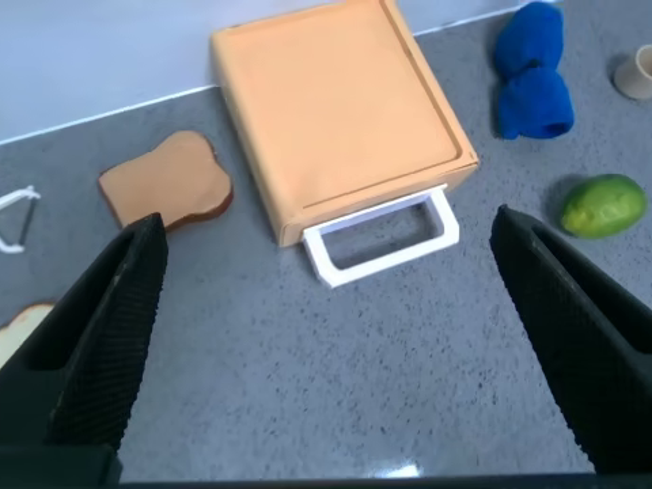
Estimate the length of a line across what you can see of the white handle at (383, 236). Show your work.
Actual size ≈ 14.7 cm
Endpoints: (312, 260), (453, 214)
Size in pixels = √((453 − 312)² + (260 − 214)²) = 148 px
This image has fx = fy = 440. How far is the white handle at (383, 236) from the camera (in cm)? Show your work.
Distance = focal length × actual size / size in pixels = 440 × 14.7 / 148 = 43.7 cm
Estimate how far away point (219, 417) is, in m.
0.396
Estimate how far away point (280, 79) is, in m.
0.418
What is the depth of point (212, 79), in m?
0.492
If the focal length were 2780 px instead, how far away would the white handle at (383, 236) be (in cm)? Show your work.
Distance = focal length × actual size / size in pixels = 2780 × 14.7 / 148 = 276.1 cm
